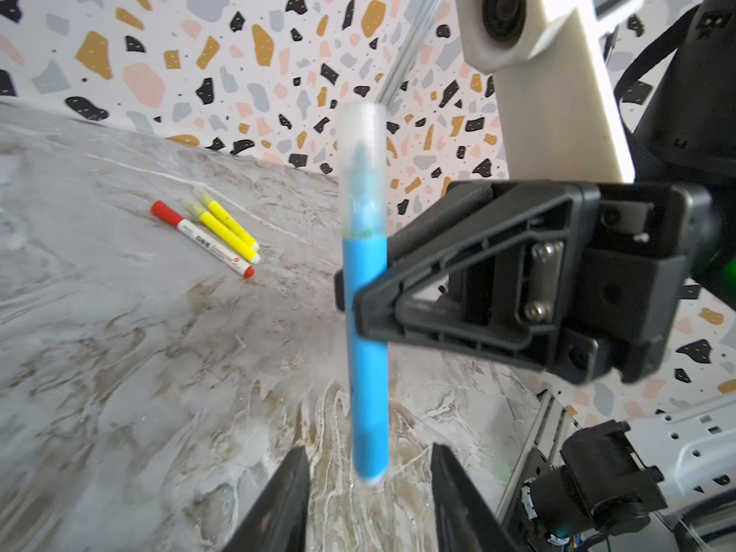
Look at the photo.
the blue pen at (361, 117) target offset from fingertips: 0 cm to the left, 9 cm up, 4 cm forward
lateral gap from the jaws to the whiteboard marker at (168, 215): 25 cm to the left
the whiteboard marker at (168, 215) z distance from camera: 39 cm
